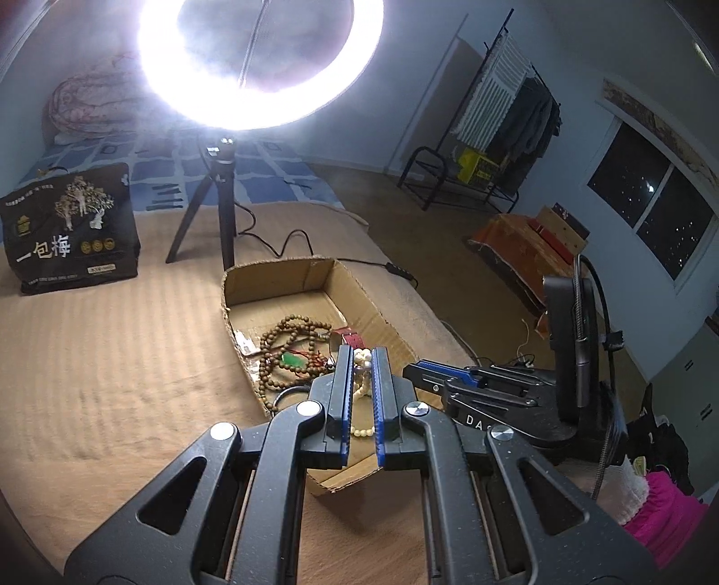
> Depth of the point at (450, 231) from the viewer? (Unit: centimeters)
Around 172.5 cm.
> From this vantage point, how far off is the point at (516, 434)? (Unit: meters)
Around 0.063 m.
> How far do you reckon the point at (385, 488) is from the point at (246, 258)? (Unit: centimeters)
Around 37.7 cm.
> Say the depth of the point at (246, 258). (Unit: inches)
Around 16.3 in.
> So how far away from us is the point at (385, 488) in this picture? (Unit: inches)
Around 9.4 in.
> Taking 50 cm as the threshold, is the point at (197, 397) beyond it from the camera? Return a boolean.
False
